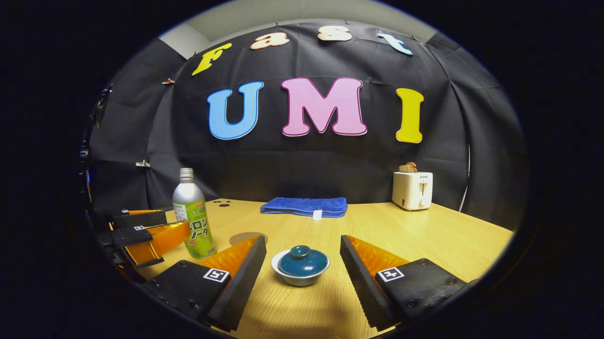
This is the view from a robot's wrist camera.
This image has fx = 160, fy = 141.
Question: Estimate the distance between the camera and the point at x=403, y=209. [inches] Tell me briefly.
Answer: The point at x=403, y=209 sits about 20.4 in away.

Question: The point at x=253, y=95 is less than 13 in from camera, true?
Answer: no

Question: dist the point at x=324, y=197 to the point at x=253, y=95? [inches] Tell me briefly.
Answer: Somewhere around 25.7 in.

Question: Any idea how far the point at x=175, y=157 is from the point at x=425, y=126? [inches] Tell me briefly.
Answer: 54.5 in or so.

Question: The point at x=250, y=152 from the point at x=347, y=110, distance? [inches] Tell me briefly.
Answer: approx 19.4 in

